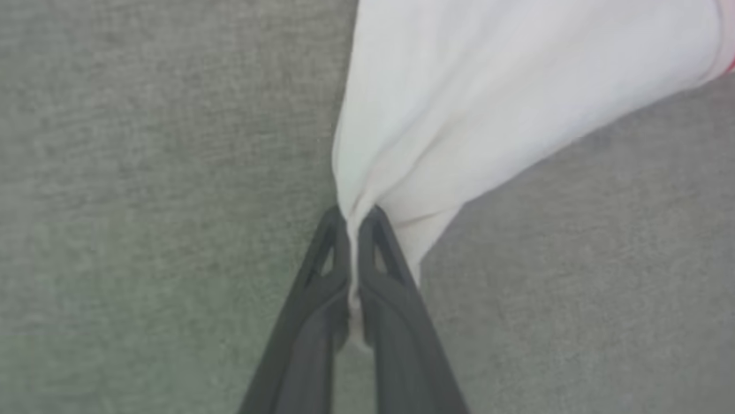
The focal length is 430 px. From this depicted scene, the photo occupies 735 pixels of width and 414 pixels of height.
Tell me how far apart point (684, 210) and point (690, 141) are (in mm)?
20

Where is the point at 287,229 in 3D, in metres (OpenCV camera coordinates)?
(-0.021, 0.006, 0.111)

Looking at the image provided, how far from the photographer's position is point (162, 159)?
0.11m

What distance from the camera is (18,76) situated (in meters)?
0.10

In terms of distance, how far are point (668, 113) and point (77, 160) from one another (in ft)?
0.53

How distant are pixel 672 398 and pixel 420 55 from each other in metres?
0.14

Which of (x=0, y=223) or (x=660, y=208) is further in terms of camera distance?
(x=660, y=208)

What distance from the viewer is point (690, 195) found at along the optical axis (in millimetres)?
127

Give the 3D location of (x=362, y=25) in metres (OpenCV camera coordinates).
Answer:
(-0.001, -0.046, 0.108)

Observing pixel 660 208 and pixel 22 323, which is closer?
pixel 22 323

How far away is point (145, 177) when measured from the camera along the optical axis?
0.346 feet

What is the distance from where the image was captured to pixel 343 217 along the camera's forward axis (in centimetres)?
10.6

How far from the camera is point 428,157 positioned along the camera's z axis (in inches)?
4.36

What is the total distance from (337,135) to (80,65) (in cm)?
6.4

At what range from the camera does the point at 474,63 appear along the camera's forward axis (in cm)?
10.8

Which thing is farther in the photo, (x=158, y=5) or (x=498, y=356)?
(x=498, y=356)

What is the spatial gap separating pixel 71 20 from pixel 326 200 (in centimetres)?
7.6

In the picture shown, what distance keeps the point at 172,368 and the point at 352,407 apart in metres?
0.05

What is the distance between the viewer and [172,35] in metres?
0.10

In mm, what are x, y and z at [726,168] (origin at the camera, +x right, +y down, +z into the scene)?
(110, -12, 128)

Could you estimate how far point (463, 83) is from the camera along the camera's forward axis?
109 mm
